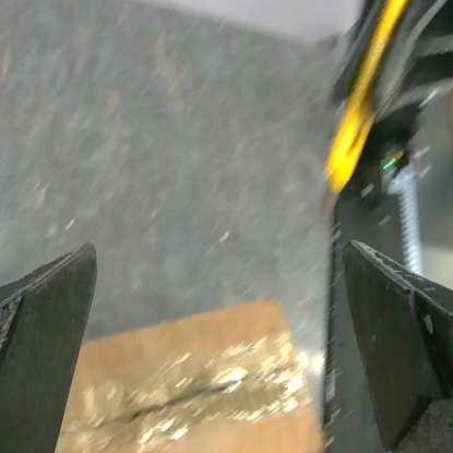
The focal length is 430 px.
Right now, the box near (207, 388) is seventeen centimetres from the gripper tips.
